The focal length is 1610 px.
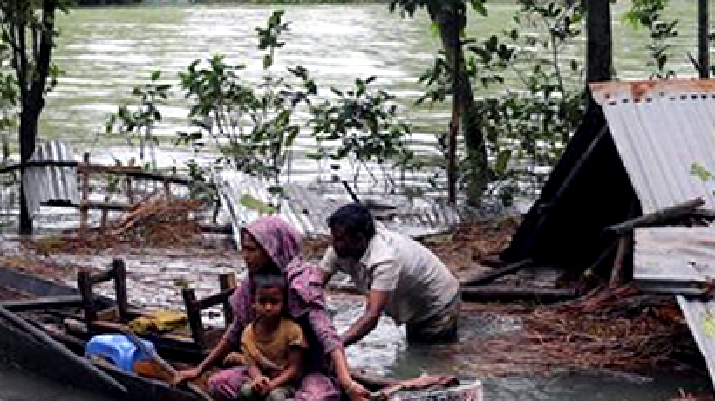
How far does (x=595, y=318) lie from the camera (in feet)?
33.7

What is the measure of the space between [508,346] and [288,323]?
241 cm

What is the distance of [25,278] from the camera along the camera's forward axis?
437 inches

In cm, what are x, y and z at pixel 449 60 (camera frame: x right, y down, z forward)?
(87, -133, 1542)

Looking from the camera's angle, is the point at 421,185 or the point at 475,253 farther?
the point at 421,185

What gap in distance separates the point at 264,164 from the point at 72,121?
23.7 feet

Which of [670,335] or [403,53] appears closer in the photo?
[670,335]

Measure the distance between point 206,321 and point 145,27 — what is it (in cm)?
3210

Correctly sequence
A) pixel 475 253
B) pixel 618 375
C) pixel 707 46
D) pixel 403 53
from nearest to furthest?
pixel 618 375, pixel 475 253, pixel 707 46, pixel 403 53

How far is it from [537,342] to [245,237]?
112 inches

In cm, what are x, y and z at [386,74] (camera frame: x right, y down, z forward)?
(52, -224, 2877)

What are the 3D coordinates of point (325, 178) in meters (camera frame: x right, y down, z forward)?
(-0.35, -0.23, 17.56)

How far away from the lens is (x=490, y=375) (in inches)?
370

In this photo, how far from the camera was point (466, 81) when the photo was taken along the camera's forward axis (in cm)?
1548

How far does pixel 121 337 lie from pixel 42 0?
602 centimetres

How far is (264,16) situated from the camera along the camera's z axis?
46.5m

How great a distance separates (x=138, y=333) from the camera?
9379mm

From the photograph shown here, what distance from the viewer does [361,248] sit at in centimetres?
911

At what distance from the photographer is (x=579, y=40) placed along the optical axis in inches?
1034

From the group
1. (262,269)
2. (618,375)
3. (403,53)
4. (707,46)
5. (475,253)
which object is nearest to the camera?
(262,269)

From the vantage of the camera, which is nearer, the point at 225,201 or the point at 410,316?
the point at 410,316

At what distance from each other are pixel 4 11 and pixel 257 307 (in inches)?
286

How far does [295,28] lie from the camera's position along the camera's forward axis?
4070 centimetres
